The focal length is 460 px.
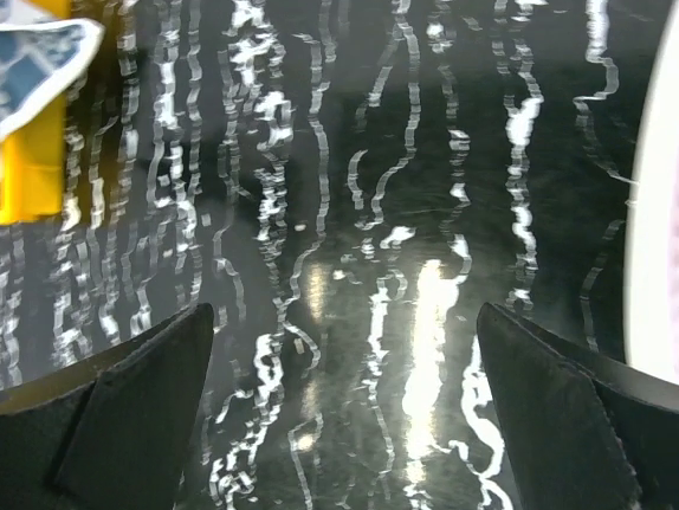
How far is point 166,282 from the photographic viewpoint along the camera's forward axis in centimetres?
43.5

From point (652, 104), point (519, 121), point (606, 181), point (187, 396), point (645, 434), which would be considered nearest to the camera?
point (645, 434)

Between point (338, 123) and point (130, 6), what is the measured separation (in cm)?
28.9

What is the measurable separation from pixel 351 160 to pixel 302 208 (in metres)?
0.054

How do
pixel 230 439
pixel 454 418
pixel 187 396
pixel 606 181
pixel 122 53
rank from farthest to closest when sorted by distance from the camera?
pixel 122 53
pixel 230 439
pixel 454 418
pixel 606 181
pixel 187 396

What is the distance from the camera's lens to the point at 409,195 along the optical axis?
0.301 metres

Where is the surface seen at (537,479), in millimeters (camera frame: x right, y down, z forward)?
(45, 51, 103)

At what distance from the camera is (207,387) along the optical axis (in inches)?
16.04

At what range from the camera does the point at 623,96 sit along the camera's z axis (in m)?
0.235

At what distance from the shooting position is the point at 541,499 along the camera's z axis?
101mm

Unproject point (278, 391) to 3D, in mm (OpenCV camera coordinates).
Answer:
(-48, 106, 364)

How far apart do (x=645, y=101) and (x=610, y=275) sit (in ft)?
0.297

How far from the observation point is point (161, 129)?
43.6 centimetres

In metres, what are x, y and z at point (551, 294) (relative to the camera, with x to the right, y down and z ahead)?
(0.119, 0.022, 0.256)

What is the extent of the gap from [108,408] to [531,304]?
0.233m

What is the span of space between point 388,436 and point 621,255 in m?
0.184

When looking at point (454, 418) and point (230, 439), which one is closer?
point (454, 418)

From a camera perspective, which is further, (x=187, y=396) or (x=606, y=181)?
(x=606, y=181)

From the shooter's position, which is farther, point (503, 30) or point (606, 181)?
point (503, 30)

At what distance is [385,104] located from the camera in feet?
1.017

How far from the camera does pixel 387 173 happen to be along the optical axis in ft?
1.017

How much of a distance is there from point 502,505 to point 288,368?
0.173m

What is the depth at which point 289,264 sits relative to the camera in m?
0.356
